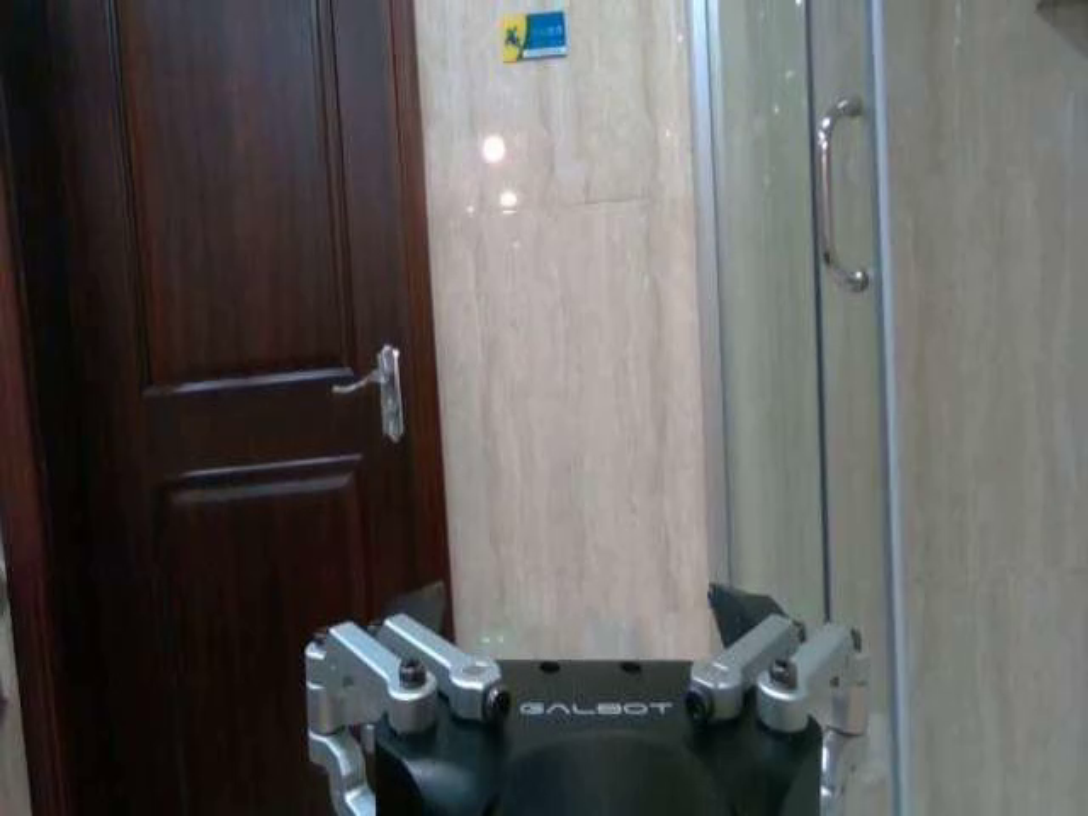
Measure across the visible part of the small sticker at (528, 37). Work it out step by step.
Actual size ≈ 11.6 cm
Edge pixels: (504, 39), (565, 34)
Apparent size = √((565 - 504)² + (39 - 34)²) = 61 px
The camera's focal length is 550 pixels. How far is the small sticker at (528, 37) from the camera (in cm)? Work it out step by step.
Distance from the camera = focal length · actual size / apparent size = 550 · 11.6 / 61 = 104.6 cm
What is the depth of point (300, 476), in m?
1.156
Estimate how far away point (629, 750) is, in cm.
11.7
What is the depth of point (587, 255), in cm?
106.5
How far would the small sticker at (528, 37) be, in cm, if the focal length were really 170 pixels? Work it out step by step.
Distance from the camera = focal length · actual size / apparent size = 170 · 11.6 / 61 = 32.3 cm
